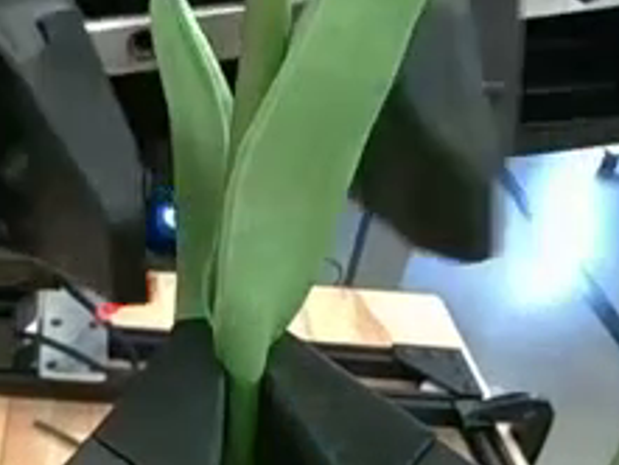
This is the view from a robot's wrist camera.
**Give the depth of point (163,116) relative to the camera. Use cm.**
16.4 centimetres.

**Between point (485,26) and point (326,152), which is at greater depth?**
Point (485,26).

**Is point (452,306) or is the long leaf at (245,371) the farther one from the camera?**
Point (452,306).

**Quick one: depth of point (592,306), in cm?**
272.6 centimetres.

**Measure how far point (63,121) and the long leaf at (245,371) are from each other. Use cm.**
4.0 centimetres.

